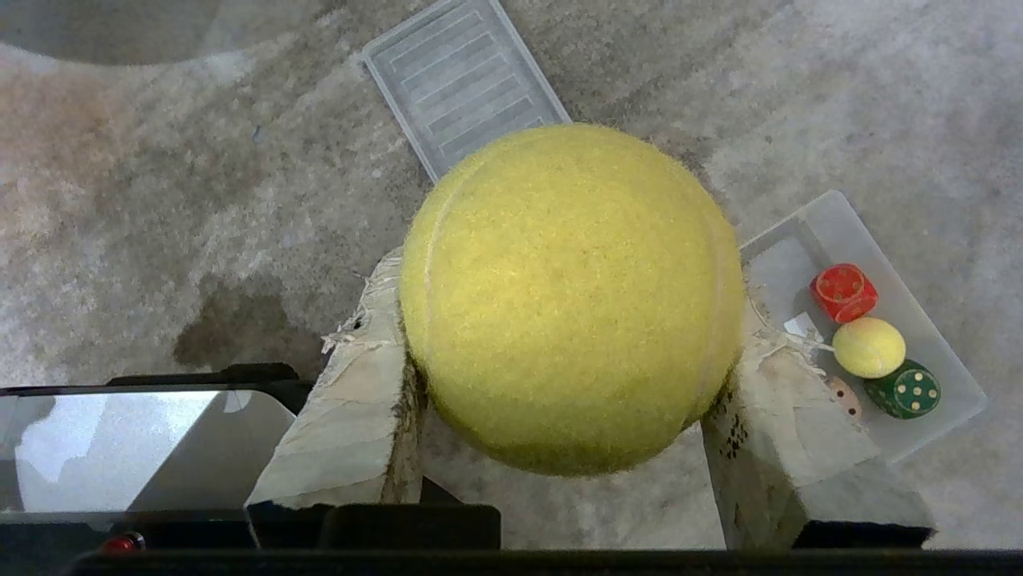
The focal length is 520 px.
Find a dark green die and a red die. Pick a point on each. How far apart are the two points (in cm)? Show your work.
Dark green die: at (905, 390), depth ≈ 53.9 cm
Red die: at (843, 291), depth ≈ 54.8 cm
Gap in the image plane ≈ 12.0 cm
Depth gap = 54.8 - 53.9 = 0.9 cm
Total distance = sqrt(gap in the image plane^2 + depth gap^2) = sqrt(12.0^2 + 0.9^2) = 12.0 cm
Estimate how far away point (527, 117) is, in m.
0.64
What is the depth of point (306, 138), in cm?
66.1
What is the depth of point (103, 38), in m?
0.69
